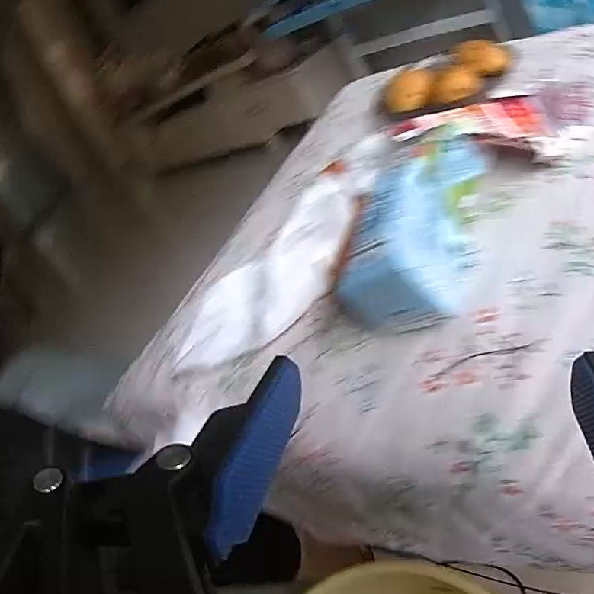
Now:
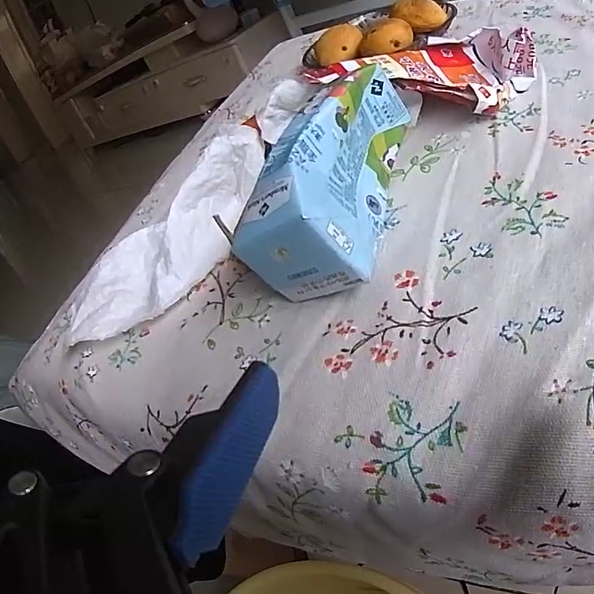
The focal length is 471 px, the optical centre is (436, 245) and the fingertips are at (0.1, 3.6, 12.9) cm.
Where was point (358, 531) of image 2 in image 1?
[442, 522]
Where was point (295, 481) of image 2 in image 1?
[392, 483]
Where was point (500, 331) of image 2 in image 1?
[562, 358]
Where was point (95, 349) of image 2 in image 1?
[202, 376]
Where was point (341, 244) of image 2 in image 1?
[432, 288]
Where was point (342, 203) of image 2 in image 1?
[430, 251]
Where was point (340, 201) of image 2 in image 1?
[428, 250]
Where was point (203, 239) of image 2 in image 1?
[301, 278]
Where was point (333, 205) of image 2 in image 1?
[424, 254]
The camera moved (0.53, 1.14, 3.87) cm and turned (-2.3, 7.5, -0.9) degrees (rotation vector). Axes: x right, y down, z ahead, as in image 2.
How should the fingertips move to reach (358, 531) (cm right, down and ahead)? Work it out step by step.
In image 1: (442, 522)
Lens distortion: significant, but it mostly cancels in the depth
Corrected for the turn = (442, 522) rotated by (2.3, -7.5, 0.9) degrees = (376, 499)
Disparity in y = 499 - 531 = -32 px
Pixels from centre = 499 - 245 = 254 px
Depth = (focal length * move down - pixels from centre * move ahead) / disparity = (471 * 1.14 - 254 * 3.87) / (-32) = (536.94 - 982.98) / (-32) = -446.04 / (-32) = 13.9 cm
Right of the camera ~ -2.7 cm
Down from the camera ~ 9.9 cm
From the fingertips = (right, down, depth) - fingertips = (-2.7, 9.9, 13.9) - (0.1, 3.6, 12.9) = (-2.8, 6.3, 1.0) cm
Between the fingers? no
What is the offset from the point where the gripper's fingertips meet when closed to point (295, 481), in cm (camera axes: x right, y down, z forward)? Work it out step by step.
In image 1: (392, 483)
Lens distortion: too large to triangulate
Depth ~ 14.1 cm
Right of the camera ~ -4.8 cm
Down from the camera ~ 8.1 cm
From the fingertips = (right, down, depth) - fingertips = (-4.8, 8.1, 14.1) - (0.1, 3.6, 12.9) = (-4.9, 4.5, 1.2) cm
Between the fingers? no
